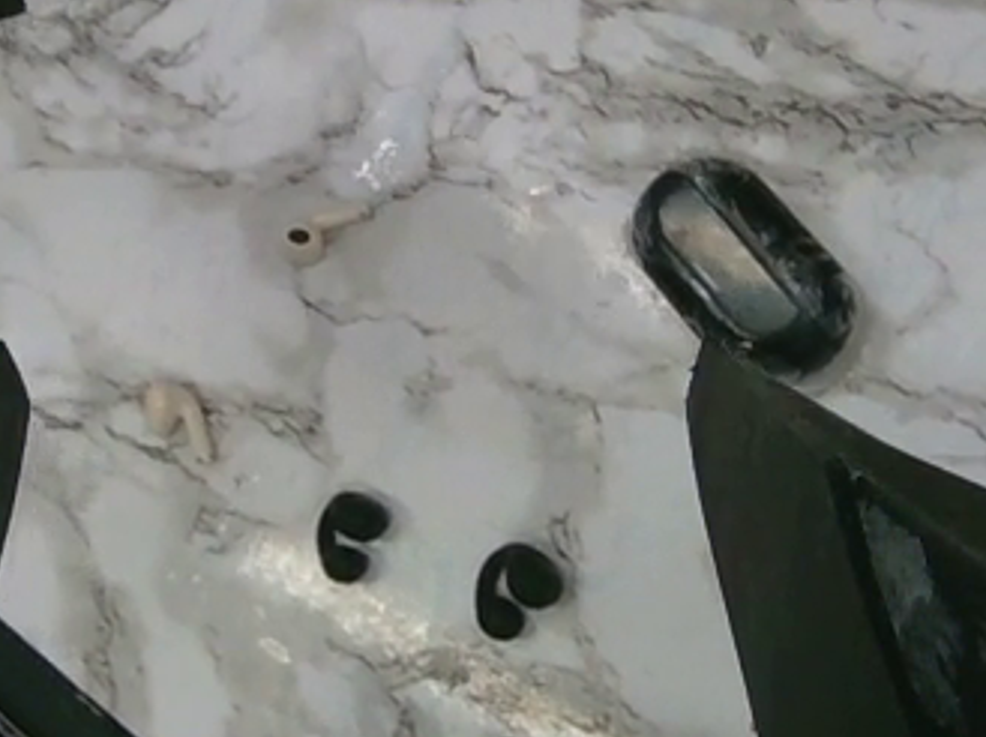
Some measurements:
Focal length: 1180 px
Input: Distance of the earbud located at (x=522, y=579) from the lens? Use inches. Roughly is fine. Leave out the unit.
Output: 13
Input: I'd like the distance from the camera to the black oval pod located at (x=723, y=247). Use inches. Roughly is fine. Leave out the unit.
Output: 12
